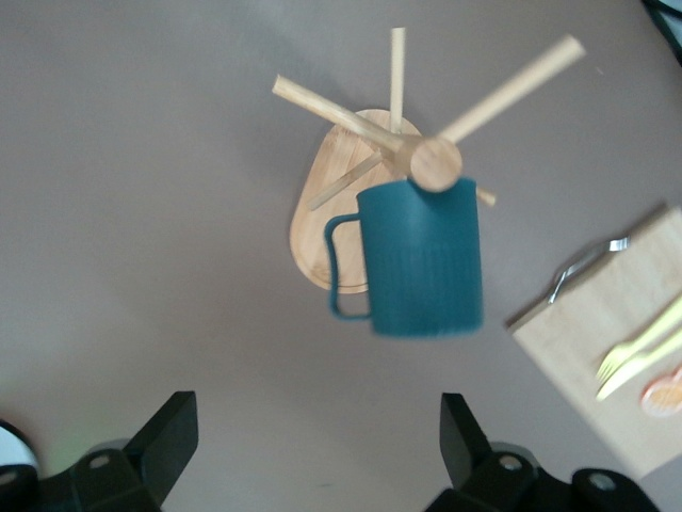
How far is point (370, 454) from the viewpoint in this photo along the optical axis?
0.604 m

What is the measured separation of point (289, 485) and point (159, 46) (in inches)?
23.91

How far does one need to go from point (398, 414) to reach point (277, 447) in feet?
0.597

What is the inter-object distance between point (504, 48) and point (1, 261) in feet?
2.108

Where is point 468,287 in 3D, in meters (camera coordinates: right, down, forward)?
(0.076, 0.017, 0.254)

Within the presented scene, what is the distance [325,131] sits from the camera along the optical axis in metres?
0.464

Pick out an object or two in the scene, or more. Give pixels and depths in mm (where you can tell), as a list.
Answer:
- cup (420, 256): 246 mm
- tree (320, 224)

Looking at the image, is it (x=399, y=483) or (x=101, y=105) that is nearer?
(x=101, y=105)

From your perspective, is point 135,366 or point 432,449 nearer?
point 135,366

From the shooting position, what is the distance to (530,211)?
0.494 meters

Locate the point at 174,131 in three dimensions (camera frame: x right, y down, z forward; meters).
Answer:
(-0.191, -0.145, 0.462)

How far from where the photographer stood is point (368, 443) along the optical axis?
597mm

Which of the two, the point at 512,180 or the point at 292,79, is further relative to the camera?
the point at 512,180

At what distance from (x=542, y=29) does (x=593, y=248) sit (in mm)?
260

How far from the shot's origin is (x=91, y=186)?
1.572ft

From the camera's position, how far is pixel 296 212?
1.582 feet

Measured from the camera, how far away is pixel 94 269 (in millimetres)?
511

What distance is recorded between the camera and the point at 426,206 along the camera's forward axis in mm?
243
